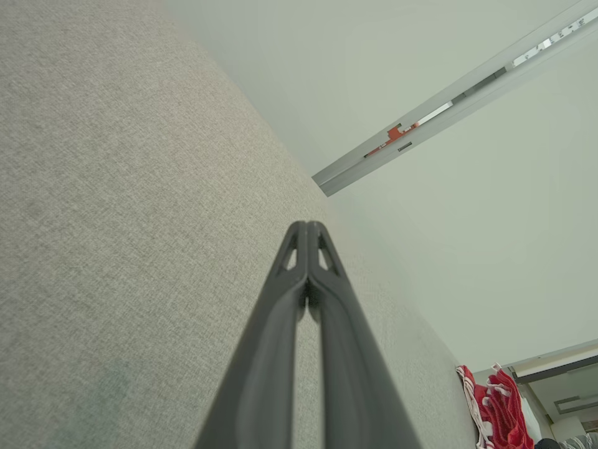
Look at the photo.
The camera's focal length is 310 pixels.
How far away from the viewer does the point at (75,279) sit? Answer: approximately 5.9 inches
Depth of the point at (184,176) from the viewer? Answer: approximately 9.4 inches
Range to the point at (379,245)? Answer: approximately 35.4 inches
At what distance from the camera does the point at (389,241) appear? Answer: approximately 35.0 inches
Give me the range from the camera to the point at (377,86). Answer: approximately 26.1 inches
The point at (154,435) is it farther from camera than the point at (177,79)? (Y/N) Answer: N
Measure the straight-line distance from the point at (154,435) to the point at (177,79). Answer: approximately 11.7 inches
Measure the point at (379,245) to the point at (377,86), straight line. Answer: approximately 17.4 inches
